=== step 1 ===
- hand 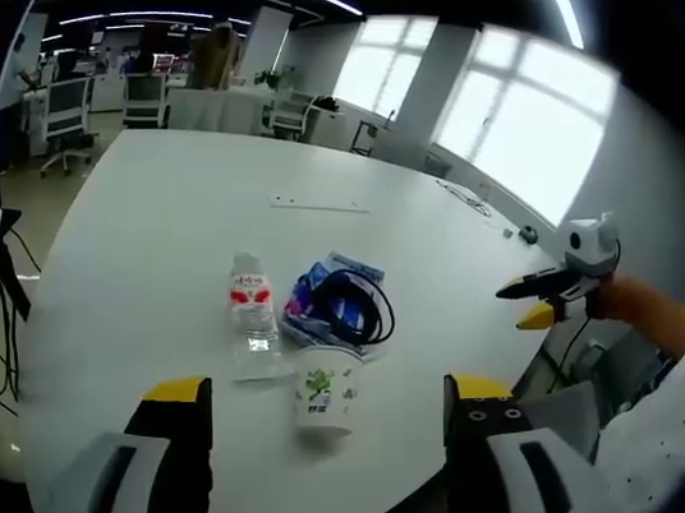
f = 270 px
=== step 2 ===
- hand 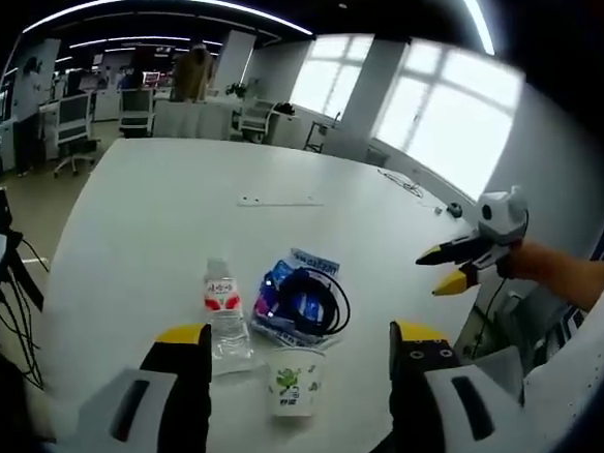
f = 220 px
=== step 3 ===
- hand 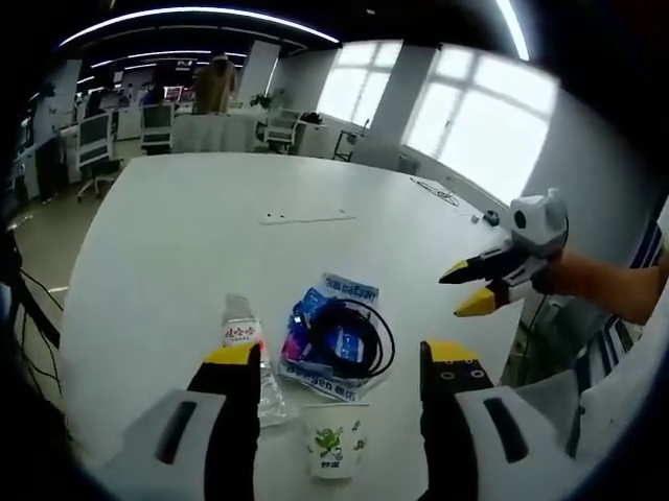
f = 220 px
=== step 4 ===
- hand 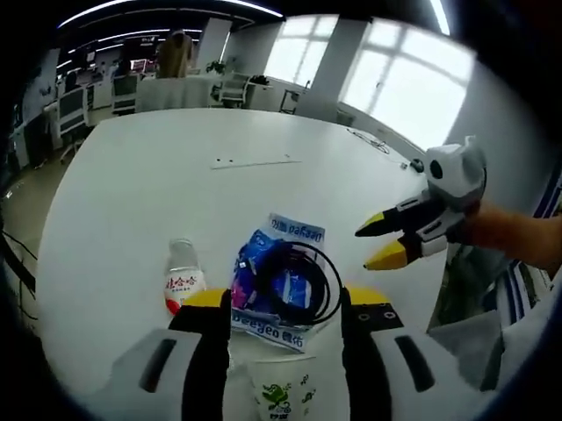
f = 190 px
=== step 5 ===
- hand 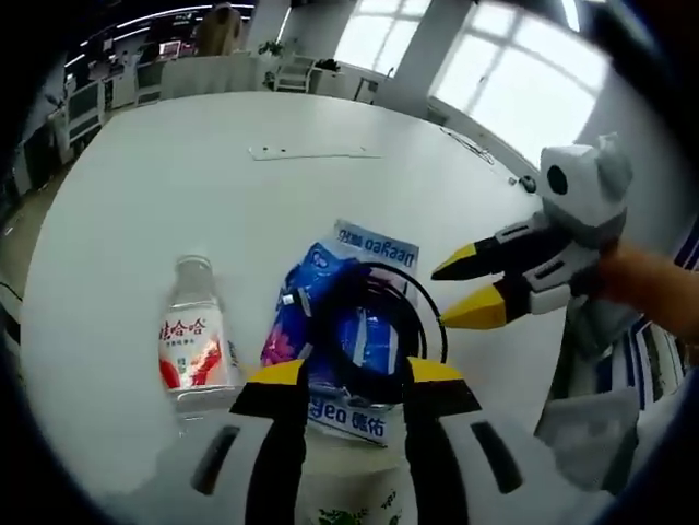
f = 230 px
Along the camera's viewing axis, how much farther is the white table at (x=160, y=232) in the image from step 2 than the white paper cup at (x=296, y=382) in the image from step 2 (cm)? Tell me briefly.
About 18.1cm further away.
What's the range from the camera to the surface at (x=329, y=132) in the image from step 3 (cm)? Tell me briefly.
Maybe 359.0cm.
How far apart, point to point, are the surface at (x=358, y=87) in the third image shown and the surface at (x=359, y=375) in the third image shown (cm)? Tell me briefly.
414.4cm or so.
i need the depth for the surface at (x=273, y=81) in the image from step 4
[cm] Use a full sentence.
The surface at (x=273, y=81) in the image from step 4 sits about 335.0cm away.
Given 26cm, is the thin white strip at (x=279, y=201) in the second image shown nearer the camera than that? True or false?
false
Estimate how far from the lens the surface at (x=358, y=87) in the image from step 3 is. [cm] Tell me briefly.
I'd say 309.9cm.
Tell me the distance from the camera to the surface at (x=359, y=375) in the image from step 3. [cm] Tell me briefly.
I'd say 24.0cm.
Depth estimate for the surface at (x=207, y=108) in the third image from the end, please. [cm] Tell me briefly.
Looks like 173.8cm.
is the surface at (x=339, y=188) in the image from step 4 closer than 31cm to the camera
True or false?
false
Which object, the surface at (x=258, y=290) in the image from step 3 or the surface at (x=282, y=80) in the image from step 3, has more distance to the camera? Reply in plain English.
The surface at (x=282, y=80) in the image from step 3, I'd say.
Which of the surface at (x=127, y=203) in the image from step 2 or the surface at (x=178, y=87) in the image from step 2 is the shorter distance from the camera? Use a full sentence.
The nearer one is the surface at (x=127, y=203) in the image from step 2.
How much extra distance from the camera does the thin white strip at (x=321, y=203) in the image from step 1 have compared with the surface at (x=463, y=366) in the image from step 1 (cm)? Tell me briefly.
The gap is 29.0cm.
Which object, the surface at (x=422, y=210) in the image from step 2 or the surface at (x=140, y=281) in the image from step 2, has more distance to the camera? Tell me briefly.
Farther: the surface at (x=422, y=210) in the image from step 2
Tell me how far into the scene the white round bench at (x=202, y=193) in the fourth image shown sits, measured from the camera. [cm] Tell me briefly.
Somewhere near 33.8cm.
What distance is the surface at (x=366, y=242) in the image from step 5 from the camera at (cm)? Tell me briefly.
Estimated at 25.4cm.
